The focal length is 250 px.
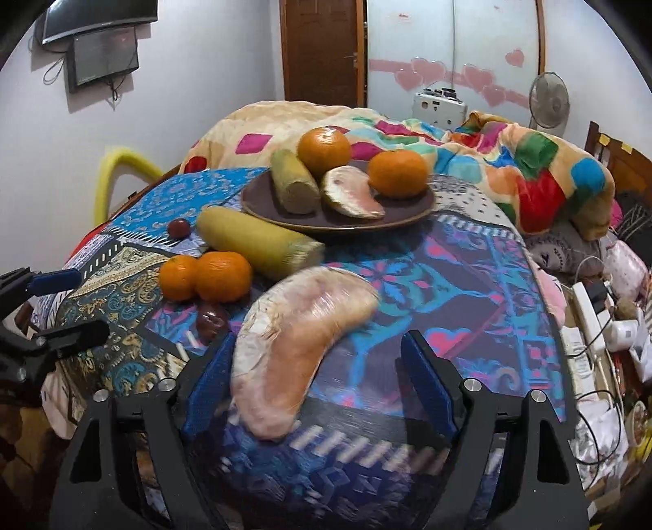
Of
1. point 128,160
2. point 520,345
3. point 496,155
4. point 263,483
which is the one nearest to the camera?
point 263,483

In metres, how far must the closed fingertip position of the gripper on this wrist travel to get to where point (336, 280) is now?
0.033

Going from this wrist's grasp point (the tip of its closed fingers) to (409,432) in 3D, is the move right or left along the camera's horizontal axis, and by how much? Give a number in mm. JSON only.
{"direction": "right", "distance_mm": 39}

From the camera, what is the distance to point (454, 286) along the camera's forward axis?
0.160 m

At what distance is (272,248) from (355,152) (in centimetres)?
38.2

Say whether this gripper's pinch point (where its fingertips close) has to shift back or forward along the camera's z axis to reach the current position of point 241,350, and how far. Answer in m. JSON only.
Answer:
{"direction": "back", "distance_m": 0.028}

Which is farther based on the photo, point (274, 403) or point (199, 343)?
point (199, 343)

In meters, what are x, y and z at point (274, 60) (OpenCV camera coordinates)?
(-0.488, -2.279, 2.002)

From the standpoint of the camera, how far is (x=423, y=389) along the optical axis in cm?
8.3

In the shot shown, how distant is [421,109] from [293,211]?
165.8 centimetres

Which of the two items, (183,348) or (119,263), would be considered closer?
(183,348)

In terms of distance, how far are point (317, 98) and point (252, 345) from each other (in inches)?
111.17

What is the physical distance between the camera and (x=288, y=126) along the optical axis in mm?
640

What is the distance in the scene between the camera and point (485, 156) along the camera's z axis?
2.006 ft

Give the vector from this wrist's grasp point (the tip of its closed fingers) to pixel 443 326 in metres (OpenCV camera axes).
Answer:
(0.073, -0.003, 0.006)

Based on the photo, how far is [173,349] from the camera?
0.404 feet

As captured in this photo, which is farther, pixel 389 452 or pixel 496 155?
pixel 496 155

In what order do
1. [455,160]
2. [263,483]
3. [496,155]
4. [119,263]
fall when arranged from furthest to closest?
1. [496,155]
2. [455,160]
3. [119,263]
4. [263,483]

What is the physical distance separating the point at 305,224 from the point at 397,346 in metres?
0.125

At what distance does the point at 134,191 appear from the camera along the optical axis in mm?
1068

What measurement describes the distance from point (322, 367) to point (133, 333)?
12.6 centimetres

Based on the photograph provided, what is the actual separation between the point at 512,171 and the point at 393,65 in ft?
5.455

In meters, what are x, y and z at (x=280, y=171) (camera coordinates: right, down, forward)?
(-0.037, -0.095, 0.229)

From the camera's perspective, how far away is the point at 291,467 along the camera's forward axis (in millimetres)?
81

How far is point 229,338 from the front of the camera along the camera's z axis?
10.3 cm

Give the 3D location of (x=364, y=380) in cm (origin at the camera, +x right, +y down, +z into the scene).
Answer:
(2.2, 5.3, 11.3)

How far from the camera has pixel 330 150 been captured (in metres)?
0.261
